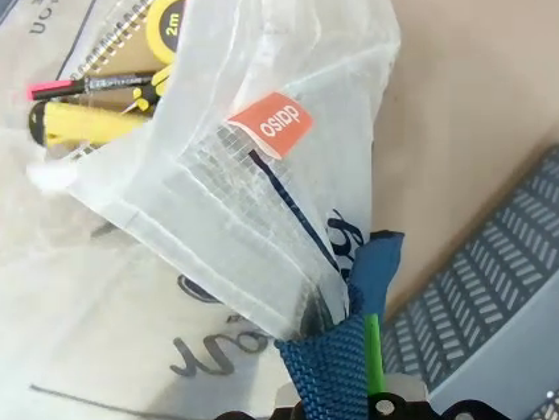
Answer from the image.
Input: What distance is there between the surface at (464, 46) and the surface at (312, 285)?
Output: 28.5 centimetres.
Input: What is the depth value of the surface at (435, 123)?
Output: 34.6 centimetres.
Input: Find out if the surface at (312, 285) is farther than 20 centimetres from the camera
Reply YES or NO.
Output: NO.
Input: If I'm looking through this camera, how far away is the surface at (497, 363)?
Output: 38.5 centimetres.
